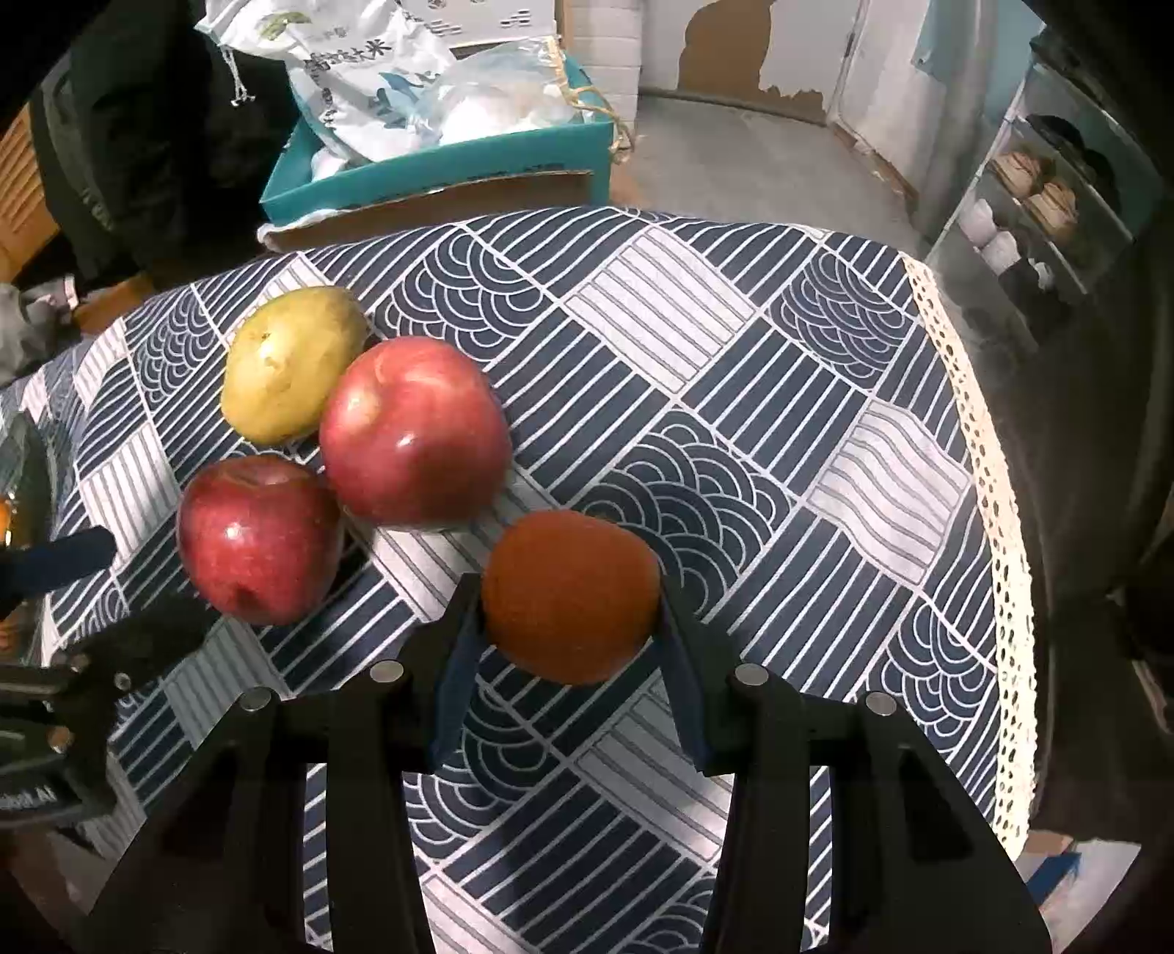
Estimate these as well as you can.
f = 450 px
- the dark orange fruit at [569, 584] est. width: 1.6in
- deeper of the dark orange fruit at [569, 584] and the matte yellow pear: the matte yellow pear
